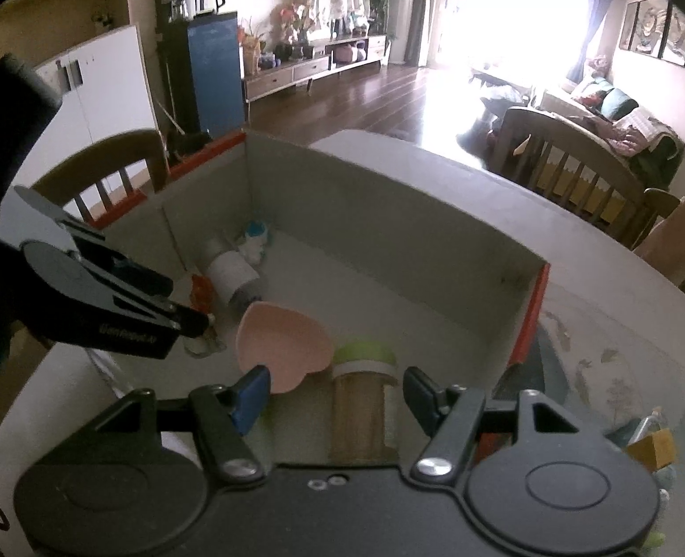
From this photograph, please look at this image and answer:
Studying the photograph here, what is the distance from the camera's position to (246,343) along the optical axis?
0.685ft

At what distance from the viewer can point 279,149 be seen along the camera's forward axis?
26.7cm

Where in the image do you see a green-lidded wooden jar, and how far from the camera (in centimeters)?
(365, 387), 19.0 centimeters

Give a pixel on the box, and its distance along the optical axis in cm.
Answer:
(389, 214), 24.2 cm

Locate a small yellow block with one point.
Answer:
(650, 449)

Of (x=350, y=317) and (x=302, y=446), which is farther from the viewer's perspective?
(x=350, y=317)

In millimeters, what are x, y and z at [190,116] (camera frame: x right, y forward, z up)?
(-977, 1797, 1068)

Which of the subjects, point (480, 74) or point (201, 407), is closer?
point (201, 407)

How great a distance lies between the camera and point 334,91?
2818mm

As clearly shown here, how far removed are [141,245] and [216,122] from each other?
211.5 centimetres

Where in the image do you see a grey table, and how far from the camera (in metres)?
(611, 303), 0.301 metres

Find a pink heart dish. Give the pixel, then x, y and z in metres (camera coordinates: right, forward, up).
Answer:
[283,343], at (-0.041, 0.222, -0.044)

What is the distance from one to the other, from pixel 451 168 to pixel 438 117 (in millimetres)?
2529

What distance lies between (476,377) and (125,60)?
1.945 metres

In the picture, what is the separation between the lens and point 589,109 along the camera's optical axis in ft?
5.706

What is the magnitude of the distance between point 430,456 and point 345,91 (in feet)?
10.961

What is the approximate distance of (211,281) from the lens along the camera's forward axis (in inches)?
9.95

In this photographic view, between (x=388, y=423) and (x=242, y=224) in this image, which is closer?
(x=388, y=423)

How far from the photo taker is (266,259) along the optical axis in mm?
308

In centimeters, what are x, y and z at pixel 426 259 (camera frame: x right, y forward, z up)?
(6.4, 24.5, 1.4)

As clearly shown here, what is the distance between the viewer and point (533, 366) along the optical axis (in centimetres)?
24.9

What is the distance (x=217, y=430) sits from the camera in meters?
0.067
